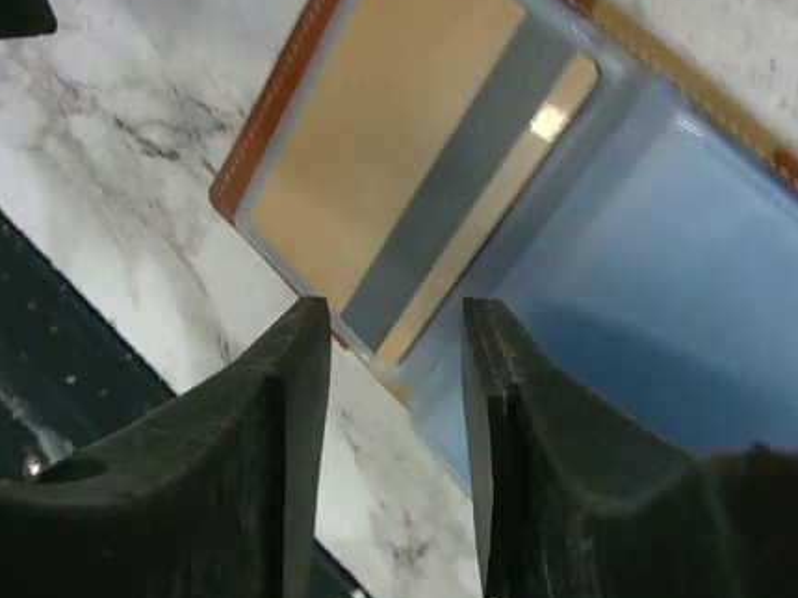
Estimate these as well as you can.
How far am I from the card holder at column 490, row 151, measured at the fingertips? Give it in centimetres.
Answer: 3.8 centimetres
